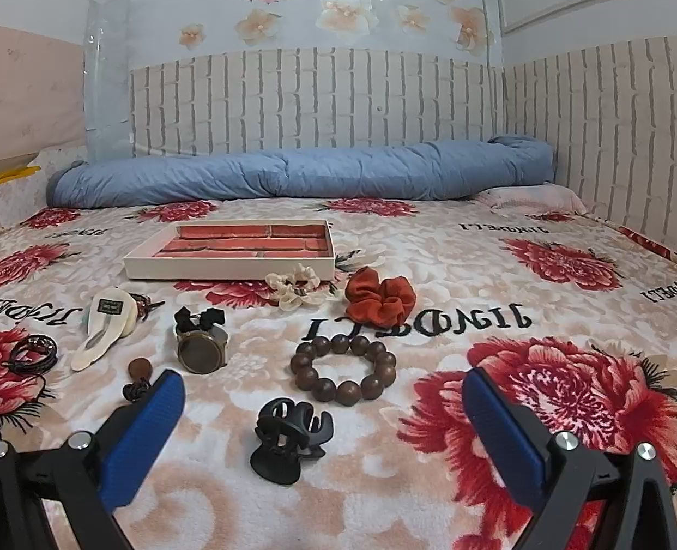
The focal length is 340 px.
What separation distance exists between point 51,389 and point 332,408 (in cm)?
26.3

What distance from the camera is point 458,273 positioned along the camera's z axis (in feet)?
1.674

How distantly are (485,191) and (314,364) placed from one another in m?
0.992

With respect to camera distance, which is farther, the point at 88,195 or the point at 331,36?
the point at 331,36

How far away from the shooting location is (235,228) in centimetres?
67.3

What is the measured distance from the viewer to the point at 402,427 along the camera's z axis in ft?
0.722

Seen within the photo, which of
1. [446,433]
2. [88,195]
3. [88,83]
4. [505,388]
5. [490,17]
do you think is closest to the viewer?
[446,433]

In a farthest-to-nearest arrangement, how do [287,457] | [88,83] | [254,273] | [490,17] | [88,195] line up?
[490,17]
[88,83]
[88,195]
[254,273]
[287,457]

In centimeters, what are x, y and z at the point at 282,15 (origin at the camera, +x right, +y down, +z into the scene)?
(-23.8, -116.8, 116.5)

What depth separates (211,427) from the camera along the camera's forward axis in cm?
20.9

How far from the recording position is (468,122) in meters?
1.420

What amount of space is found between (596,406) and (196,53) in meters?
1.728

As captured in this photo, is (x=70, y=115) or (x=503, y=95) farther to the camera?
(x=503, y=95)

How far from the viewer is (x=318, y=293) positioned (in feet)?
1.415

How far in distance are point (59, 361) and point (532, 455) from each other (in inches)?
15.41

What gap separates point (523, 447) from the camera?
0.224ft

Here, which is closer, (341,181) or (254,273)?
(254,273)

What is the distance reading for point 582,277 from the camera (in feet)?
1.657

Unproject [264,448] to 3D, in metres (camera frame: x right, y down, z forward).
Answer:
(-0.042, 0.102, 0.174)

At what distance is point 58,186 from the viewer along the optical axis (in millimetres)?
959

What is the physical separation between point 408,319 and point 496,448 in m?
0.302

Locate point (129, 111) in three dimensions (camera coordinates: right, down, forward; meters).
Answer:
(-0.996, -0.789, 1.245)

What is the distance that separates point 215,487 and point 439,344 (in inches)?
9.83
